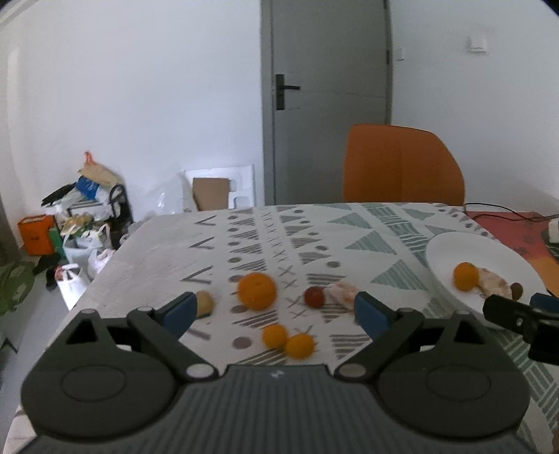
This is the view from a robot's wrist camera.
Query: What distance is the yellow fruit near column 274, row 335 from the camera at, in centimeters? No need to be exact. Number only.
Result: 22
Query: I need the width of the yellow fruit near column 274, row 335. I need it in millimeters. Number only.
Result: 24
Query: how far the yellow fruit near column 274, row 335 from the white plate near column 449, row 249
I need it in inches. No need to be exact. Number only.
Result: 11
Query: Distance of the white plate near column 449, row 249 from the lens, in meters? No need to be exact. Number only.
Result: 0.32
